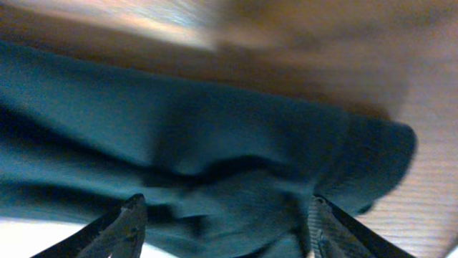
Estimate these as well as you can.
in gripper frame, up/down to the fabric @ (x=115, y=132)? Report lengths in m. No need to be exact. Number only. Use signs: + is up. Answer: 0.03
Left/right offset of the fabric @ (x=115, y=132) with respect to the end effector? Report lengths in m. No need to be exact. Number only. Count right as positive. Answer: -0.05
Tool tip moves 0.009 m along its heading. Still short of the fabric @ (x=115, y=132) afterwards? Answer: yes
